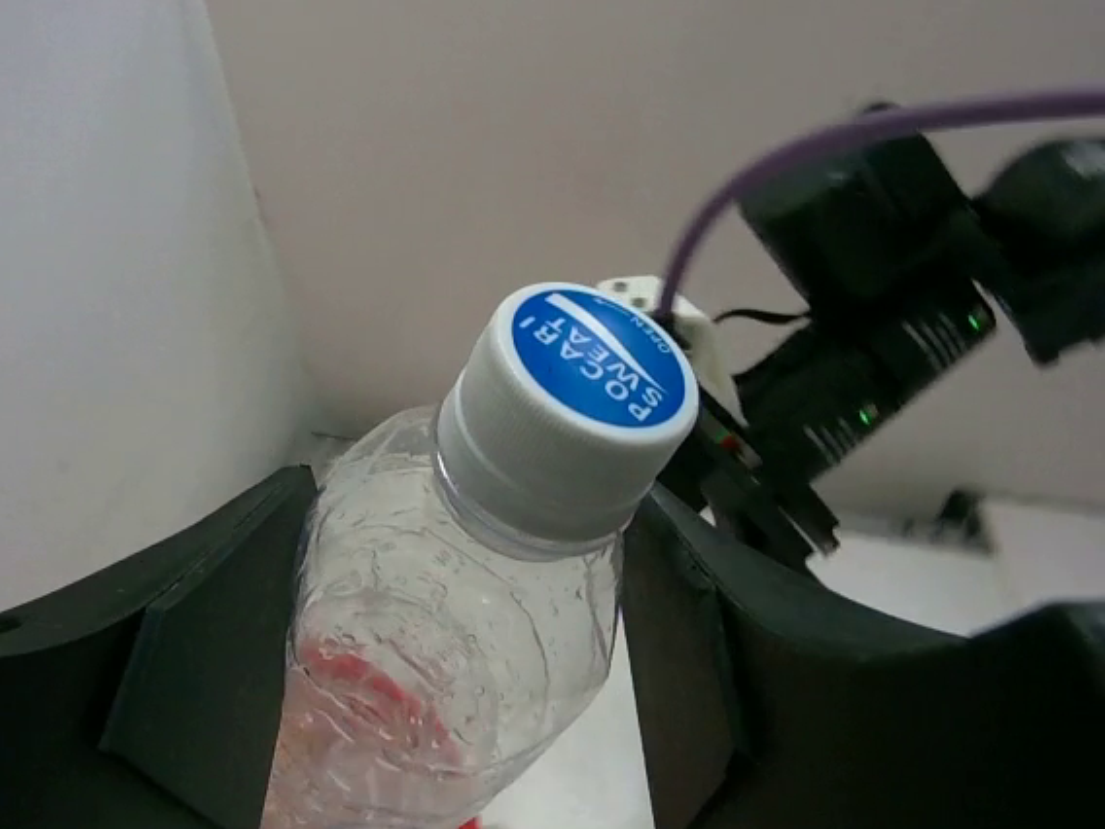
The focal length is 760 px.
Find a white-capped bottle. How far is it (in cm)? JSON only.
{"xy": [450, 643], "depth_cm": 11.3}
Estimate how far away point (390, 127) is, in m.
0.71
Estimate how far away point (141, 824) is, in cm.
7.8
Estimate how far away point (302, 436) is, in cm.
93.4
